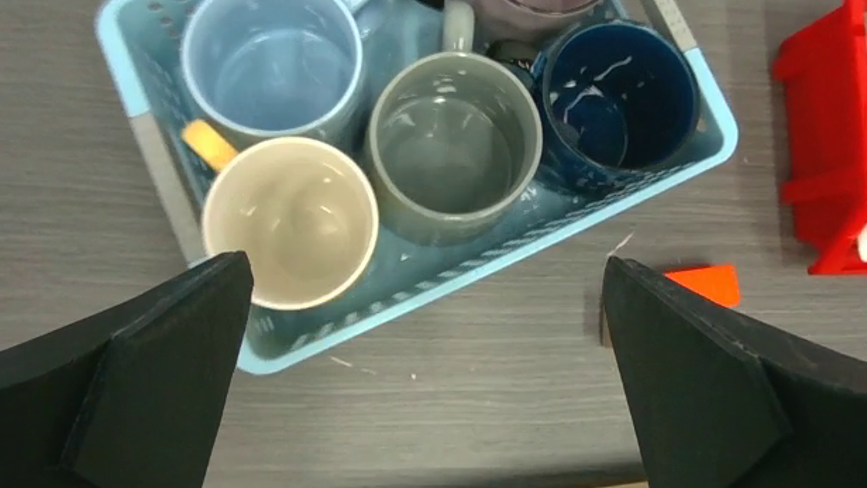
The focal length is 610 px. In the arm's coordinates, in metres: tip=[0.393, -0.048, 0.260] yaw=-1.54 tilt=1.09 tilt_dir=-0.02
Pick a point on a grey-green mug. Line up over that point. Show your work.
Grey-green mug: pixel (454, 147)
Where the gripper would land: (390, 297)
Gap right in the image ~ 0.042 m
Gap up in the image ~ 0.100 m
Image right, in the arm's axes = (cos(yaw), sin(yaw)) = (cos(-1.54), sin(-1.54)) = (0.031, -1.000)
Image up, in the arm's axes = (-sin(yaw), cos(yaw)) = (1.000, 0.031)
Move = gap right * image right + gap up * image up = 0.042 * (0.031, -1.000) + 0.100 * (1.000, 0.031) = (0.101, -0.039) m
Target = tip + move = (0.393, -0.048) + (0.101, -0.039) = (0.494, -0.087) m
Length of the move = sqrt(0.101**2 + (-0.039)**2) = 0.108 m
Lined up before the move (within 0.02 m)? 0.108 >= 0.02, so no
